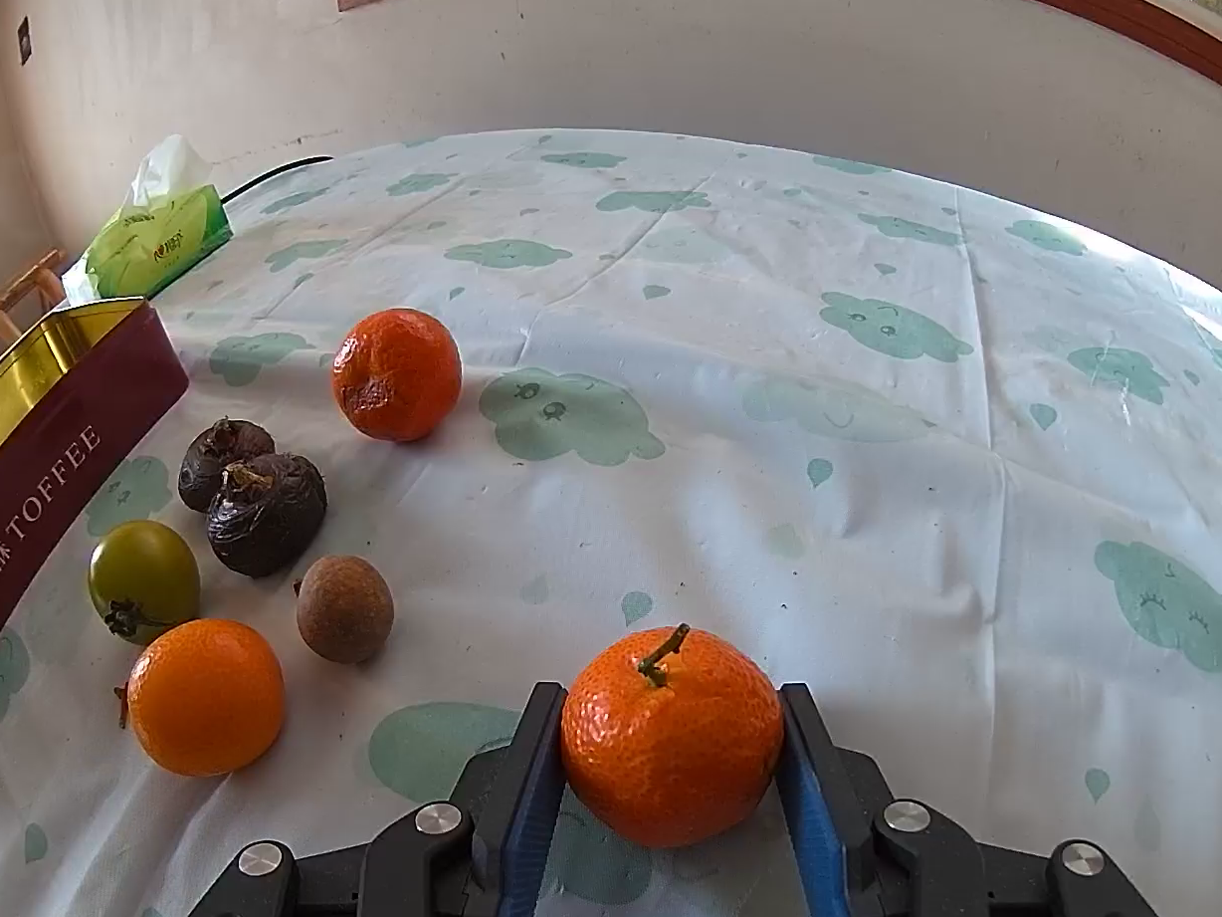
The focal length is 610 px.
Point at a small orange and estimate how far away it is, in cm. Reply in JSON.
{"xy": [670, 721], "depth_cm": 9.3}
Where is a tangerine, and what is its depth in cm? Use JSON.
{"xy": [205, 694], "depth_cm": 9.9}
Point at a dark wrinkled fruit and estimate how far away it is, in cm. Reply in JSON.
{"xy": [266, 514], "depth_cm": 14.0}
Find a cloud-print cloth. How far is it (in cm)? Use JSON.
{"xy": [1079, 550], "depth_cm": 15.4}
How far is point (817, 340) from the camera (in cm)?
22.2
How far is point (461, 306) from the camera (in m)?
0.239
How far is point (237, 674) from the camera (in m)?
0.105
